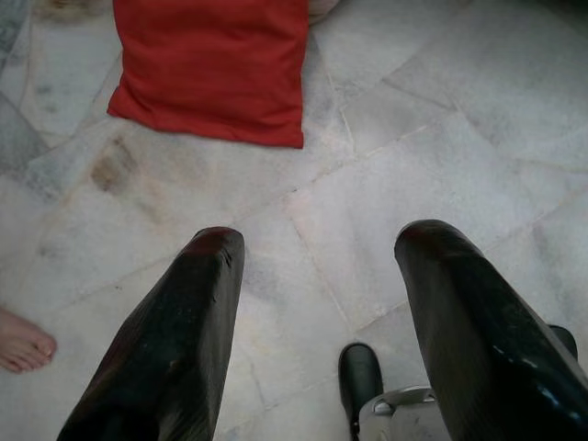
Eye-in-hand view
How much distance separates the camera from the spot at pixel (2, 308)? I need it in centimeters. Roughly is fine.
70 cm
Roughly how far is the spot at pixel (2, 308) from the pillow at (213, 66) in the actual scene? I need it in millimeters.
604 mm
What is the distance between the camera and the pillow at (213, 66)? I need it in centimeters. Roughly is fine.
62 cm
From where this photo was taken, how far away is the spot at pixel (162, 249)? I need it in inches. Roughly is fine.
27 in
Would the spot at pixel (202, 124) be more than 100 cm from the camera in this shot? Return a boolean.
false
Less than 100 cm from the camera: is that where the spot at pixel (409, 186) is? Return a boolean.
true
